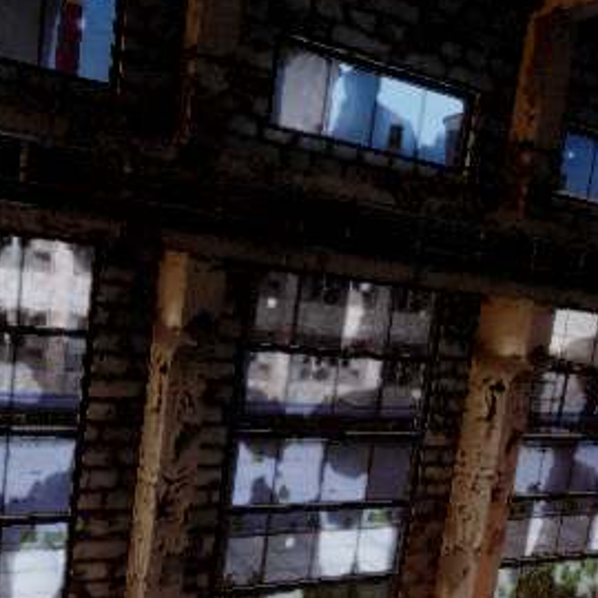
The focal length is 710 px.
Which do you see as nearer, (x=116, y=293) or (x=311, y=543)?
(x=116, y=293)

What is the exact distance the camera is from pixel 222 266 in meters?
7.08

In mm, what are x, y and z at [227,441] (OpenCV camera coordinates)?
(-845, 1730, 8394)

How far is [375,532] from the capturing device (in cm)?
1892

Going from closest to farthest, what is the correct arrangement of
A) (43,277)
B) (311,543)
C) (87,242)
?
(87,242) < (311,543) < (43,277)

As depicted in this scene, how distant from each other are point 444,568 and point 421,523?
78 cm

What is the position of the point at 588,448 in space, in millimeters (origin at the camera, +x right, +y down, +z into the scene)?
(14362, 7475, 33844)

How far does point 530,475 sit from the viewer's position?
27263 mm

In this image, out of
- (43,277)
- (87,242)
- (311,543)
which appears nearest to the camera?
(87,242)

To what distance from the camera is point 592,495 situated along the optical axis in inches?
441

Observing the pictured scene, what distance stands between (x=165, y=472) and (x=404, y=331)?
26163 mm

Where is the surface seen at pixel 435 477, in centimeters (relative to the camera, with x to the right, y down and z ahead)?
(194, 254, 975)

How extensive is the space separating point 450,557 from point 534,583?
26.3 feet

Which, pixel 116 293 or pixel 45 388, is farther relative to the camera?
pixel 45 388

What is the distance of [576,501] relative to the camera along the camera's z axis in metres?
22.9

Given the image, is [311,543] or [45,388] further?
[45,388]

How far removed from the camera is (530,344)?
8903 millimetres

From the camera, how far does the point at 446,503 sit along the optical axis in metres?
9.88

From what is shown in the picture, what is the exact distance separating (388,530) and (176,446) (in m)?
13.5

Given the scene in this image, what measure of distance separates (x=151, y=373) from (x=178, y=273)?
1.28m

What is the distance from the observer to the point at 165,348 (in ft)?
24.2

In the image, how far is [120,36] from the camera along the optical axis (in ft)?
24.8

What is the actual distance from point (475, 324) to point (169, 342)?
452 cm
